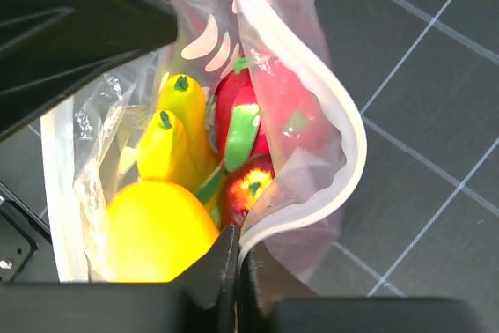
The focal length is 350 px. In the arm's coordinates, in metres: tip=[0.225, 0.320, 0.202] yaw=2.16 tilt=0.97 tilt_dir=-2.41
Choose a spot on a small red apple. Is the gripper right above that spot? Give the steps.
Small red apple: at (248, 188)
Where the gripper would land: (281, 226)
Gap right in the image ≈ -0.002 m
Gap up in the image ≈ 0.023 m
Image right, in the arm's axes = (cos(yaw), sin(yaw)) = (cos(2.16), sin(2.16)) = (-0.556, 0.831)
Image up, in the arm's axes = (-sin(yaw), cos(yaw)) = (-0.831, -0.556)
Move = gap right × image right + gap up × image up = -0.002 × (-0.556, 0.831) + 0.023 × (-0.831, -0.556) = (-0.018, -0.014) m
New position = tip + move = (0.225, 0.320) + (-0.018, -0.014) = (0.207, 0.306) m
Length of the move = √((-0.018)² + (-0.014)²) = 0.023 m
Lined up (within 0.02 m)? 0.023 ≥ 0.02, so no
